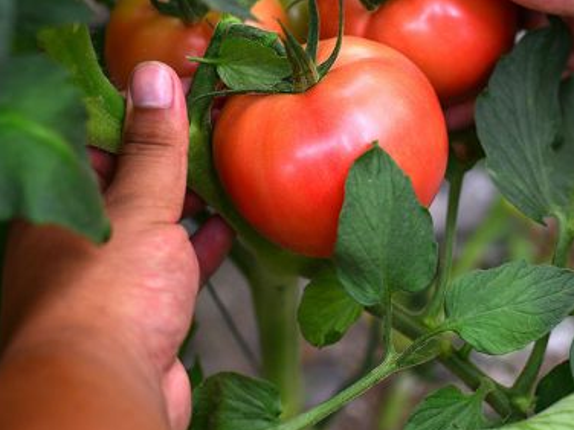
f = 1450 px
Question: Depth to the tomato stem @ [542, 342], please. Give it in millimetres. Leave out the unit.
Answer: 490

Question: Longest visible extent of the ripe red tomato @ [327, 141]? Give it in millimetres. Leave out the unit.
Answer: 71

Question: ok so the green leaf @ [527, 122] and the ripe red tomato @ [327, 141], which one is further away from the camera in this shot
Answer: green leaf

